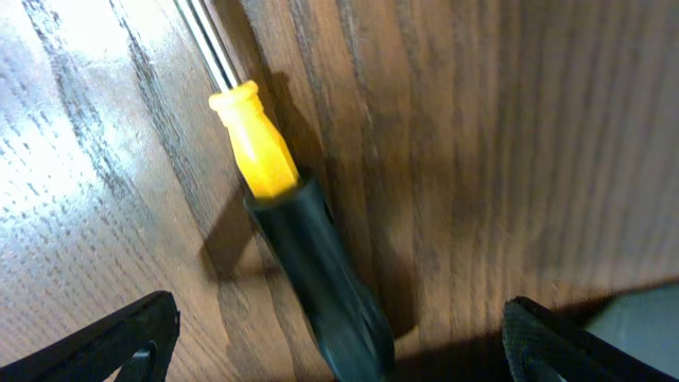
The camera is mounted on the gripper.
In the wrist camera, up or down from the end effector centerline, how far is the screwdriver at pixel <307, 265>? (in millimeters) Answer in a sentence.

From the hand camera's perspective, the screwdriver at pixel <307, 265> is offset from the gripper centerline by 17mm up.

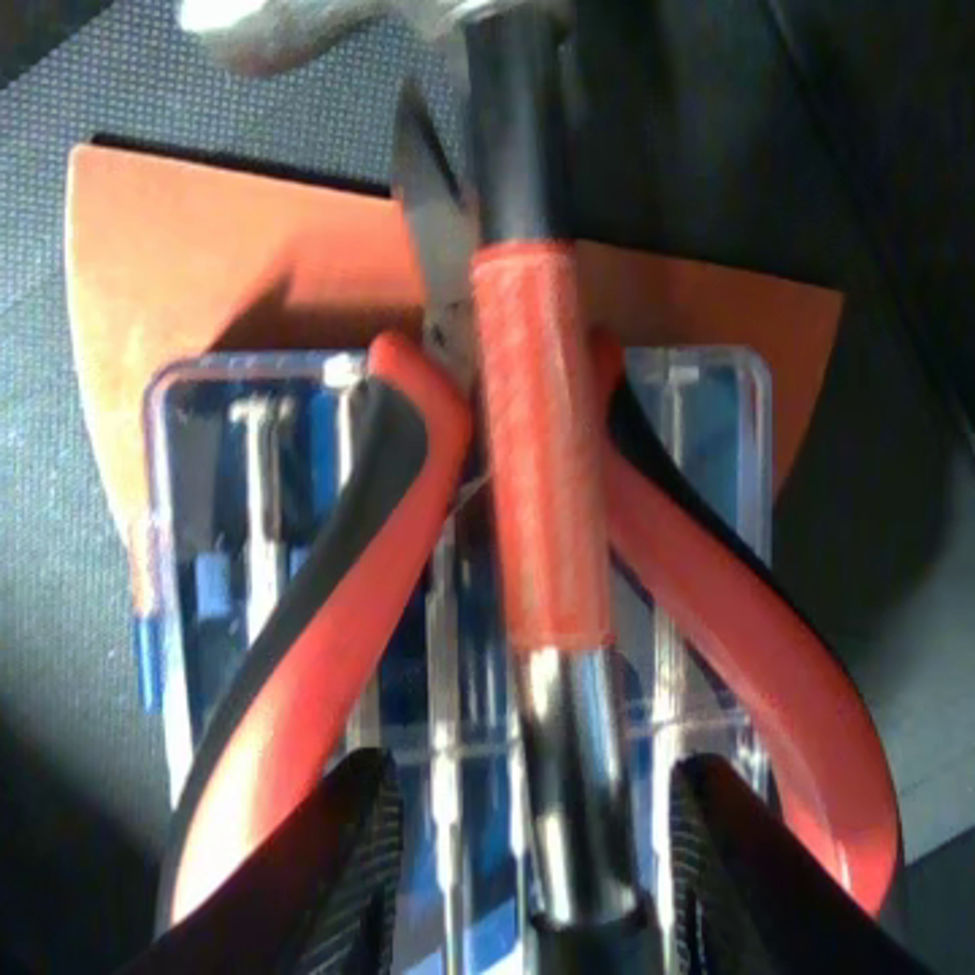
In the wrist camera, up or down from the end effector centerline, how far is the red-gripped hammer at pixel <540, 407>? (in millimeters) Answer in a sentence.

From the hand camera's perspective, the red-gripped hammer at pixel <540, 407> is offset from the gripper centerline by 47mm up.

